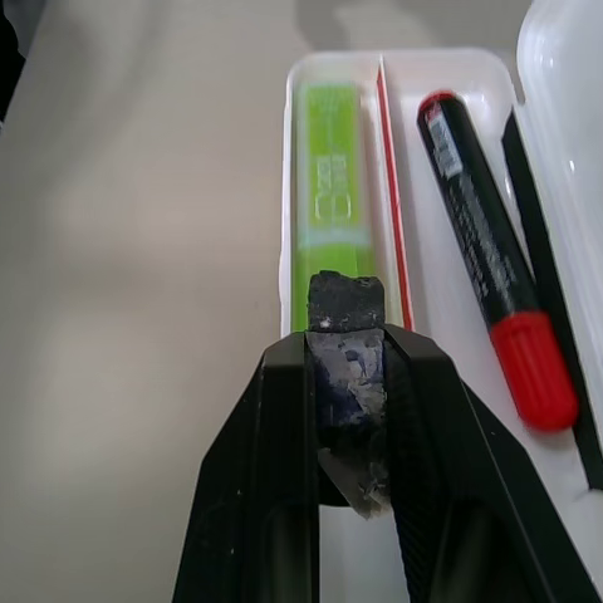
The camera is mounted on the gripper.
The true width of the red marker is 1.6 cm.
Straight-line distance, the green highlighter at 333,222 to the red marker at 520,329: 6.9 cm.
